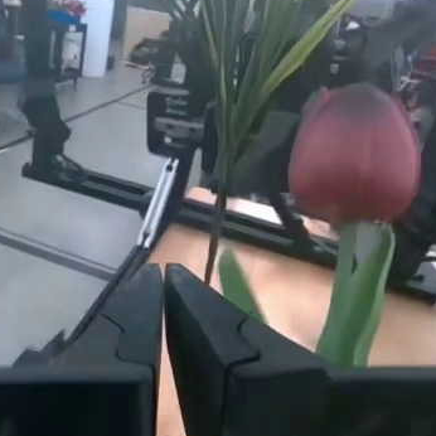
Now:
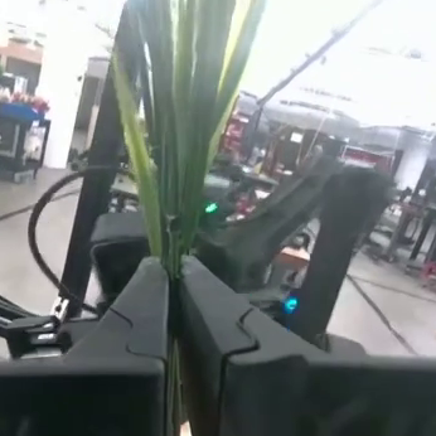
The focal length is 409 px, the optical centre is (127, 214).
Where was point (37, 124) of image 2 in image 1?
[73, 28]
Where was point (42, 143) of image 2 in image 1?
[80, 49]
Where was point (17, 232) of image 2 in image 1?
hidden
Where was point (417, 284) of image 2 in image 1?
out of view
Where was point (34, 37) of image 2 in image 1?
out of view
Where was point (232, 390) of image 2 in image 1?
on the gripper
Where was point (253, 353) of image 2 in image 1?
on the gripper
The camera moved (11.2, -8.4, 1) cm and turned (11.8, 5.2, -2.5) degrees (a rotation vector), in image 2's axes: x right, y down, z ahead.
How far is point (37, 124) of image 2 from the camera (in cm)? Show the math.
Match in image 1: (73, 28)
Lens distortion: small
Without the rotation = (73, 28) rotated by (-11.8, -5.2, 2.5) degrees = (46, 117)
Parallax in x = 46 − 37 = 9 px, too small to triangulate
Depth ≈ 494.8 cm
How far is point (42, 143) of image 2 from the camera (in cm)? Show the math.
Match in image 1: (80, 49)
Lens distortion: small
Without the rotation = (80, 49) rotated by (-11.8, -5.2, 2.5) degrees = (51, 137)
Parallax in x = 51 − 42 = 9 px, too small to triangulate
Depth ≈ 508.8 cm
